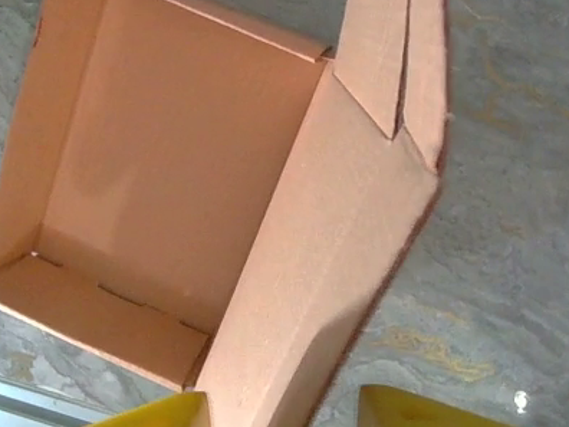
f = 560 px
[INFO] the surface at (66, 403) / the surface at (0, 196) distance: 12.9 centimetres
[INFO] the surface at (155, 329) depth (from camera): 26.5 centimetres
[INFO] nearer of the surface at (66, 403) and the surface at (236, 206): The surface at (236, 206)
[INFO] farther from lens, the surface at (542, 288) or the surface at (52, 421): The surface at (52, 421)
[INFO] the surface at (73, 209) camera distance: 26.8 centimetres
[INFO] camera-to-surface at (0, 196) distance: 23.4 centimetres
